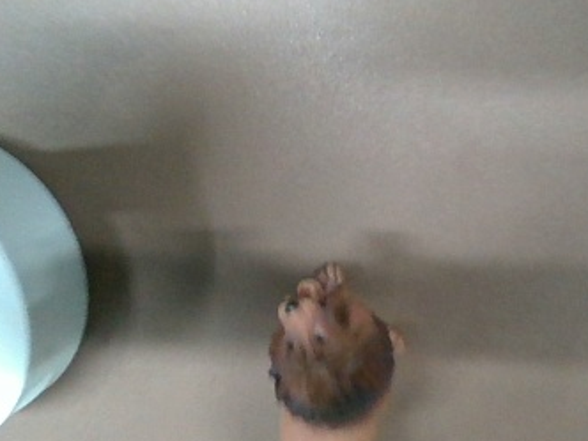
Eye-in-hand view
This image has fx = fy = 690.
**How far does the tiny orange-brown lion statue at (330, 413) lie from the point of view of this shot (centimetres)?**
It's roughly 17.8 centimeters from the lens.

**How far does the surface at (273, 126) lie from the point of view of this shot (centimetres)?**
It's roughly 23.2 centimeters from the lens.

**How far does the surface at (286, 18) lie from the point of view of this shot (centimetres)?**
It's roughly 22.1 centimeters from the lens.

**How far does the surface at (123, 293) lie from the point of view of this shot (centimetres)?**
It's roughly 26.4 centimeters from the lens.

